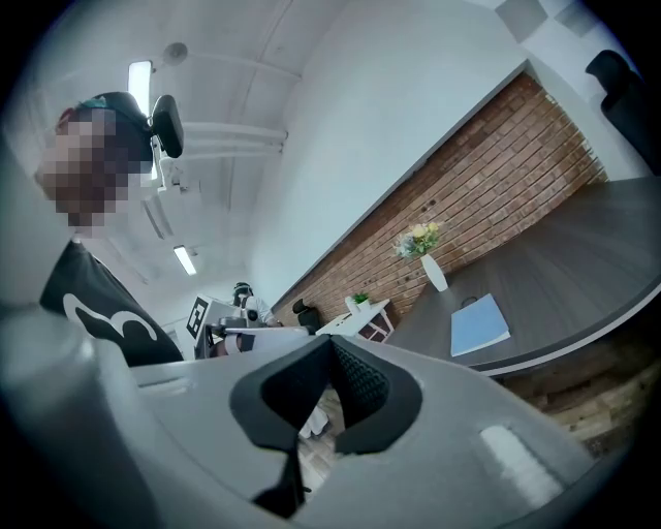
- More than 0.1 m between the camera and pixel column 248, row 331? Yes or no?
- Yes.
- Given pixel column 334, row 210 and pixel column 249, row 197, return the one farther from the camera.
- Pixel column 249, row 197.
- Check: pixel column 461, row 199 nearer than 2 m to camera? Yes or no?
- Yes.
